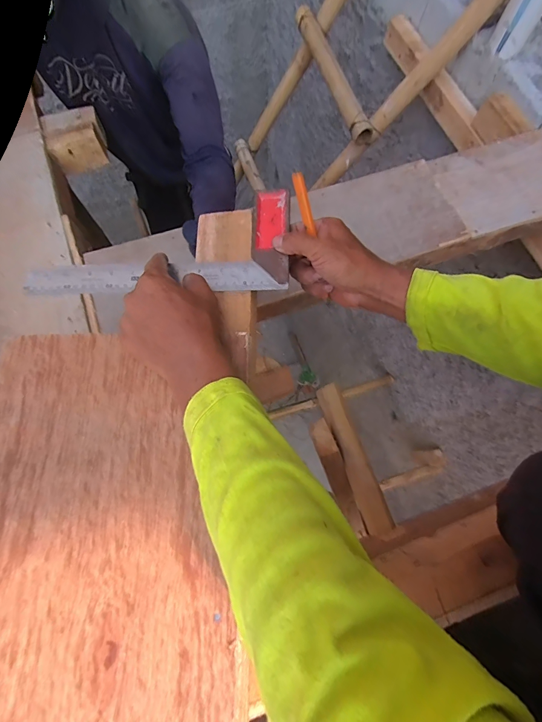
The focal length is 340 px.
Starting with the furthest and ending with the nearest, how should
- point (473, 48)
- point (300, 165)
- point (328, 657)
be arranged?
point (300, 165) > point (473, 48) > point (328, 657)

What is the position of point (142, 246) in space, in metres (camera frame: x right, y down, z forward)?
(-0.243, -0.217, 0.641)

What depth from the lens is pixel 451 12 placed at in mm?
884

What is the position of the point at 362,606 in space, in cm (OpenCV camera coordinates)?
(4.5, 12.0, 16.6)

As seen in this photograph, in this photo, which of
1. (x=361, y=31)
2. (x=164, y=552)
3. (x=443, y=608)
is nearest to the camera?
(x=164, y=552)

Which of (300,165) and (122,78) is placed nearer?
(122,78)

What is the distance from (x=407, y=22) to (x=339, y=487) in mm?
1270

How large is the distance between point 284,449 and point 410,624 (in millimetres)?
114

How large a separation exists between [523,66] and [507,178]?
0.324 m

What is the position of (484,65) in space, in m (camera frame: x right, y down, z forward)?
(0.522, -0.721, 0.828)

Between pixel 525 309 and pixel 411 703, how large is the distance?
27.5 cm

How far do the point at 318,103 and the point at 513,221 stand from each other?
134.4 centimetres

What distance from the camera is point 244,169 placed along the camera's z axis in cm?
148.0

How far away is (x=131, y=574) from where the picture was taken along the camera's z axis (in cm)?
28.3

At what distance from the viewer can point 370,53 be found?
1170mm

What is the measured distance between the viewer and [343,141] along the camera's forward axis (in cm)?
149.7

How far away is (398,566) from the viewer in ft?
1.179

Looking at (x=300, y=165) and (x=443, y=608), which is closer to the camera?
(x=443, y=608)

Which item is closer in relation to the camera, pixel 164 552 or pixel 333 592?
pixel 333 592

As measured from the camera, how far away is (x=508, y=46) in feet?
2.590

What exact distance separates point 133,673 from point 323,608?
20.9 cm

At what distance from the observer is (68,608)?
0.281 metres

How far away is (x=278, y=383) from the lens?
0.631 m
